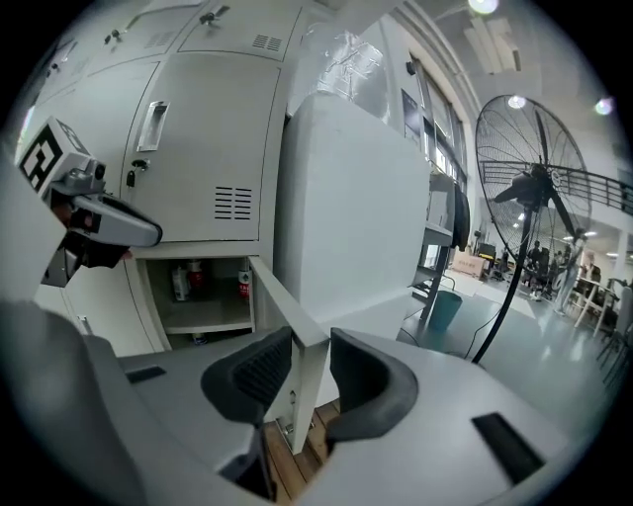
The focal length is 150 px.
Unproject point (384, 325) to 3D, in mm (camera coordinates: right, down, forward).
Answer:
(257, 254, 510)

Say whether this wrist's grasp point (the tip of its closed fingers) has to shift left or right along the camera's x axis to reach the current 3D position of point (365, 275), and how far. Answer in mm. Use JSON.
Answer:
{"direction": "right", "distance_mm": 146}

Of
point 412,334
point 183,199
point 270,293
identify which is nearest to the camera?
point 270,293

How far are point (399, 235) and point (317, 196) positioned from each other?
1.027ft

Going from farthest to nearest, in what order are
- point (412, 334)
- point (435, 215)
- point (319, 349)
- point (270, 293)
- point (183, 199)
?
point (435, 215)
point (412, 334)
point (183, 199)
point (270, 293)
point (319, 349)

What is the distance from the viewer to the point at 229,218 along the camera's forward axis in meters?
0.267

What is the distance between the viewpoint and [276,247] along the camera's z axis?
0.381m

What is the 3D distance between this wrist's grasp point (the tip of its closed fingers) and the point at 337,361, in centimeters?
3.2

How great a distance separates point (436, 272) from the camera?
102.1 centimetres

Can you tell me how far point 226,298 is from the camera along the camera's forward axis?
48.0 centimetres

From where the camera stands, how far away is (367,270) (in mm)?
410

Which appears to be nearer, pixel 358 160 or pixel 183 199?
pixel 183 199

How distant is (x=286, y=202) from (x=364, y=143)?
0.773 feet

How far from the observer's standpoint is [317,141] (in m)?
0.255

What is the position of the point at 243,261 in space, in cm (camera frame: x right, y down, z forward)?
(-23.7, 1.1, 46.9)

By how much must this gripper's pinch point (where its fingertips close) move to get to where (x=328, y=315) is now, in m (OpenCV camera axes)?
(0.041, 0.097, 0.269)

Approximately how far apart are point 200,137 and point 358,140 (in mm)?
332

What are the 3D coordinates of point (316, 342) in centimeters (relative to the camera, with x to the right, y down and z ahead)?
(0.1, 6.2, 10.2)

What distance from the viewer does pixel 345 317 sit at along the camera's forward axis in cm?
38.9

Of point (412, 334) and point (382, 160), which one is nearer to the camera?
point (382, 160)

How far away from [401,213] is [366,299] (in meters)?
0.291

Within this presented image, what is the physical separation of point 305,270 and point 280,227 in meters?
0.125

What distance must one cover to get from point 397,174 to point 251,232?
42.6 cm

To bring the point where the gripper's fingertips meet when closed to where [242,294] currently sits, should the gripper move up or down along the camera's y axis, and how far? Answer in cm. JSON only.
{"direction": "down", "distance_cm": 6.8}

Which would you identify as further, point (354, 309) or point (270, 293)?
point (354, 309)

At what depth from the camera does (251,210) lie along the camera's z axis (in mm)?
285

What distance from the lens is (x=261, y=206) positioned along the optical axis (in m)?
0.294
